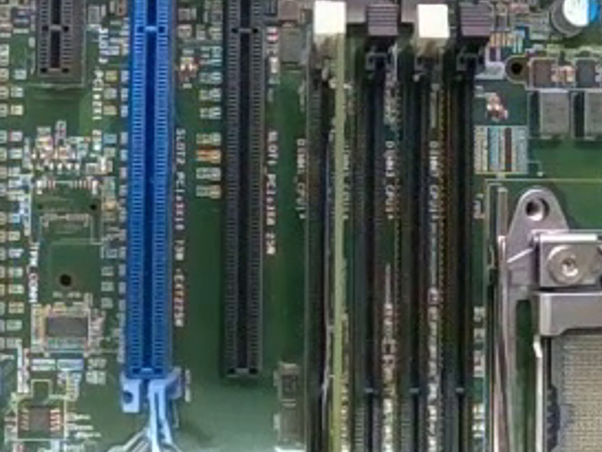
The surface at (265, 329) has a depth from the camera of 198 mm.
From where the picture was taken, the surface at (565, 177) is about 200 mm away.
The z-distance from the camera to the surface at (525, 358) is 199 mm.
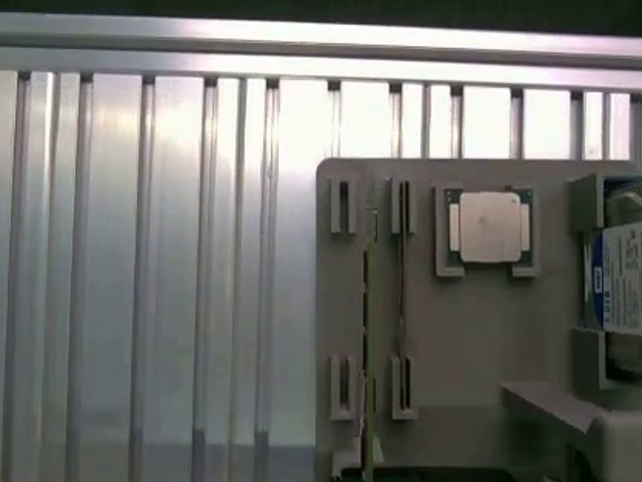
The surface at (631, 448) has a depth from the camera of 237 mm.
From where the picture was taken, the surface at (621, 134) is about 395 mm away.
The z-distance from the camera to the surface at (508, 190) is 376 mm.
